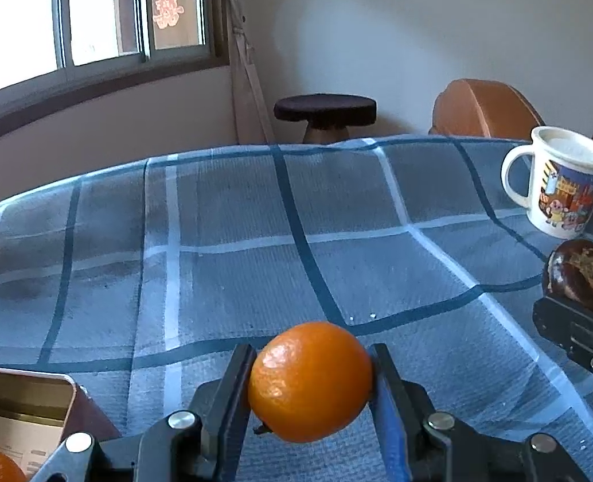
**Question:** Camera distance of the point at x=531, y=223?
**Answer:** The point at x=531, y=223 sits about 12.7 inches away.

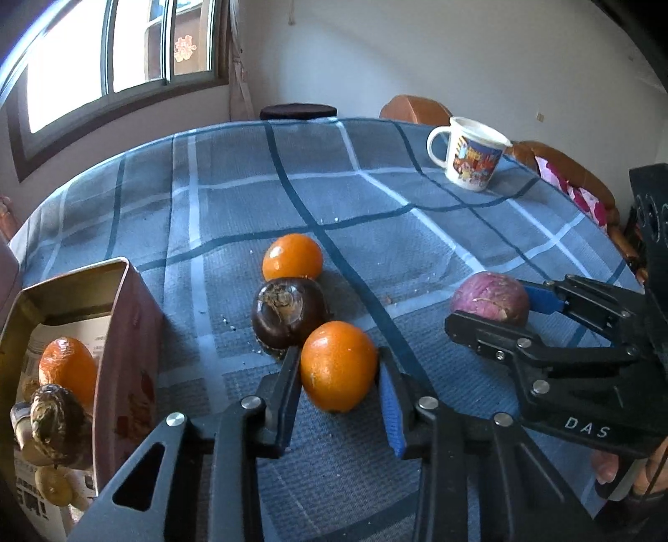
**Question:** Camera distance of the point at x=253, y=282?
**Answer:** The point at x=253, y=282 sits about 6.6 inches away.

